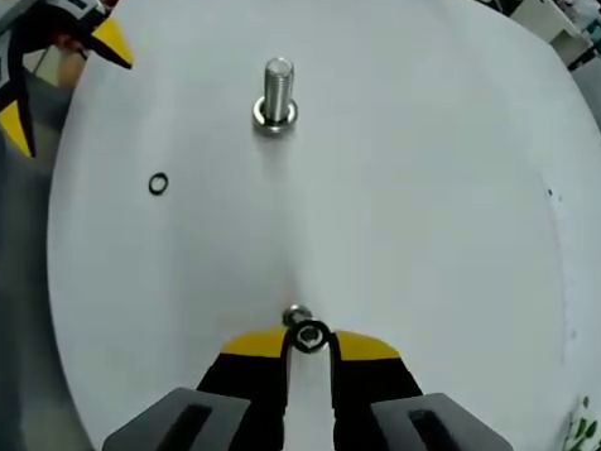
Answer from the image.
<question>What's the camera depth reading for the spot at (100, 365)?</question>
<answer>The depth is 6.0 in.</answer>
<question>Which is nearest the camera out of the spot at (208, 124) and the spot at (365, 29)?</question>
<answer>The spot at (208, 124), it seems.</answer>
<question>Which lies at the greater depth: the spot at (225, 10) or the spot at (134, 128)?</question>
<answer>That would be the spot at (225, 10).</answer>
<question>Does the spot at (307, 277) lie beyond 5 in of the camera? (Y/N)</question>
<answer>Y.</answer>
